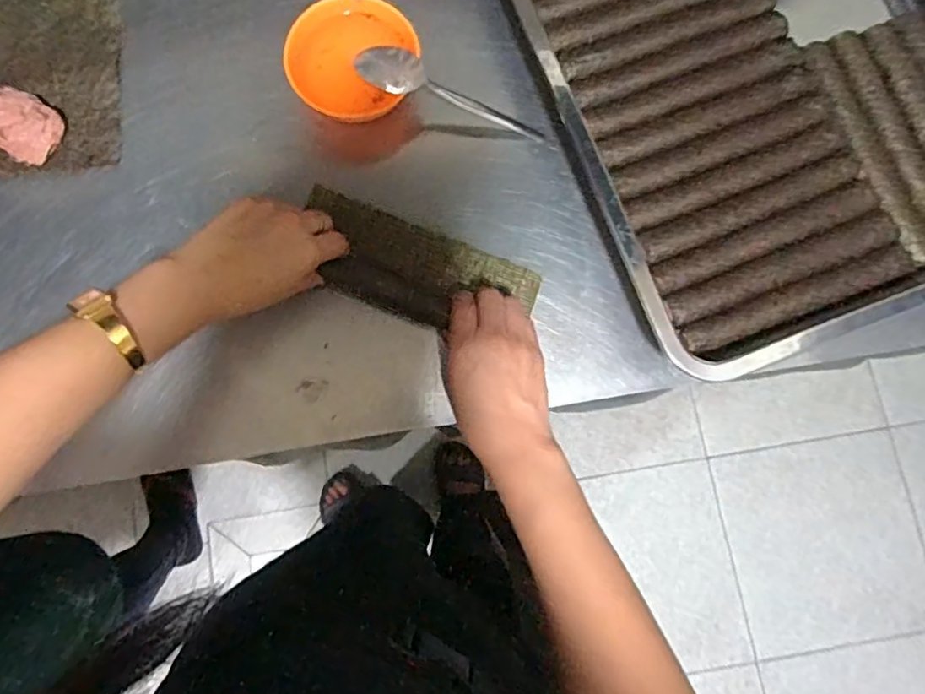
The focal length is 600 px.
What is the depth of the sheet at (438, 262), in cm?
48.8
